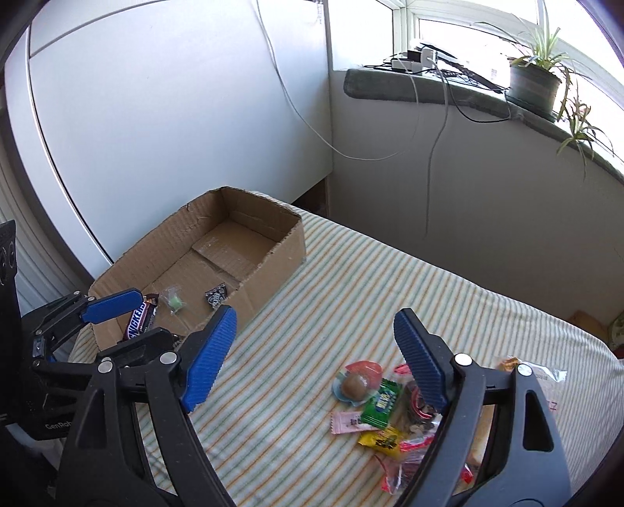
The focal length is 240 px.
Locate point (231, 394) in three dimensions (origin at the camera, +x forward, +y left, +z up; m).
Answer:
(0.184, 0.076, -0.137)

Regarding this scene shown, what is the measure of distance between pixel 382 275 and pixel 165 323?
0.26 metres

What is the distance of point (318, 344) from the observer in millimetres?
220

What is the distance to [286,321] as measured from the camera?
24.1 centimetres

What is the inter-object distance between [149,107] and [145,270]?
0.758 ft

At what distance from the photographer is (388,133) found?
52.3 cm

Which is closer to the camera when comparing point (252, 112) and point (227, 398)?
point (227, 398)

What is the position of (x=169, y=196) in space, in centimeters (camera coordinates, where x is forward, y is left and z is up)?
(33.3, 23.2, 8.0)

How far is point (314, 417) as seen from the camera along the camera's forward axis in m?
0.17

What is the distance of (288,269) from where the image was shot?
0.27m

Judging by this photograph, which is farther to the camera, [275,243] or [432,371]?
[275,243]

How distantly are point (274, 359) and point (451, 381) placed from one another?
0.18m

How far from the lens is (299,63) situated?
1.378 feet

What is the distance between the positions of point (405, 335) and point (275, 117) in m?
0.48

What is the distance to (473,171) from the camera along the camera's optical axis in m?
0.44

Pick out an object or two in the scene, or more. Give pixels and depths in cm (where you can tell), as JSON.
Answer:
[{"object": "open cardboard box", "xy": [273, 265], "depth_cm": 23.4}, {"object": "clear bag", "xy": [546, 376]}, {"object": "striped cloth", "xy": [429, 281], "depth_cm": 25.9}]

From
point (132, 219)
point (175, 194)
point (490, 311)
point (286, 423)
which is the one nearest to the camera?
point (286, 423)

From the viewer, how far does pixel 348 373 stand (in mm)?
190
